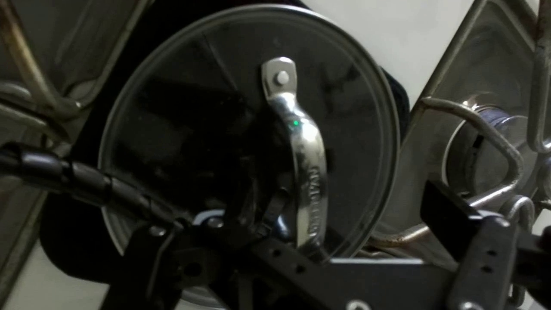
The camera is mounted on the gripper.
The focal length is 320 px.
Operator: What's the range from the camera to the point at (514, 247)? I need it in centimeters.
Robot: Approximately 9.4 centimetres.
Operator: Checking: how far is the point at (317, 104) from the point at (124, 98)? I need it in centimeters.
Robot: Estimated: 9.8 centimetres.
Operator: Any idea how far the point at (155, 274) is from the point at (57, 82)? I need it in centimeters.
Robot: About 11.0 centimetres, straight-line.
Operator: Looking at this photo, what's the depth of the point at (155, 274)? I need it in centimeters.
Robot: Looks like 8.7 centimetres.
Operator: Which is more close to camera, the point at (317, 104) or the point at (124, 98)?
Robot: Looks like the point at (124, 98).
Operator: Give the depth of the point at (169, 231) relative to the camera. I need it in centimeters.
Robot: I'd say 10.7 centimetres.
